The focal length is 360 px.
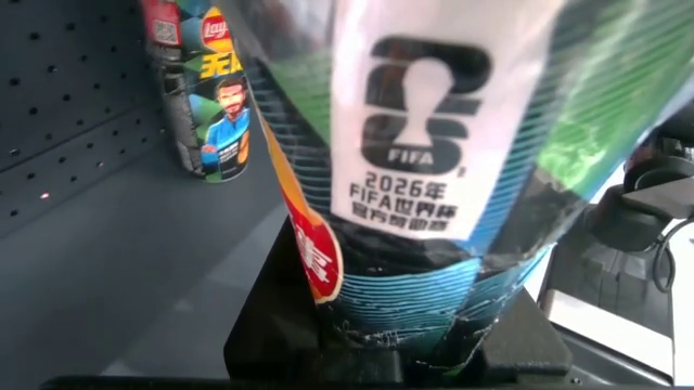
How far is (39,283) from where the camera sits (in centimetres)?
26.3

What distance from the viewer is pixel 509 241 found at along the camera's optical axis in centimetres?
5.1

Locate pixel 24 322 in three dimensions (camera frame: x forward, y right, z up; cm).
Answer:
(24.4, -22.0, -8.3)

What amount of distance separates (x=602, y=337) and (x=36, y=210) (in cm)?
57.5

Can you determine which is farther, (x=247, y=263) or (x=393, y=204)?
(x=247, y=263)

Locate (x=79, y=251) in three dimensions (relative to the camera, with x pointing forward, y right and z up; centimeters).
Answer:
(28.5, -21.3, -4.1)

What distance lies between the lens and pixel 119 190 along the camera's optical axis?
1.087 ft

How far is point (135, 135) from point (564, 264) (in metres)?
0.529

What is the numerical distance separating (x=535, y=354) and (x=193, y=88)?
29.3cm

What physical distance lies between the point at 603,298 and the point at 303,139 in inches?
20.64

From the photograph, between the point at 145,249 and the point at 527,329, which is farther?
the point at 145,249

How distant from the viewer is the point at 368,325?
0.065 meters

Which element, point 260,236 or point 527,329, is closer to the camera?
point 527,329

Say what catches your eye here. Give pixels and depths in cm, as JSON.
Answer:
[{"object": "can", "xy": [435, 163], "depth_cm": 4.3}]

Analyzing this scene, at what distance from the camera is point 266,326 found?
7.4 cm

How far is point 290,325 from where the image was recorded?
74mm

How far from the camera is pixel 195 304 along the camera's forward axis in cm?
27.7

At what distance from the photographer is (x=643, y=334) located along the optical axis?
0.409 m
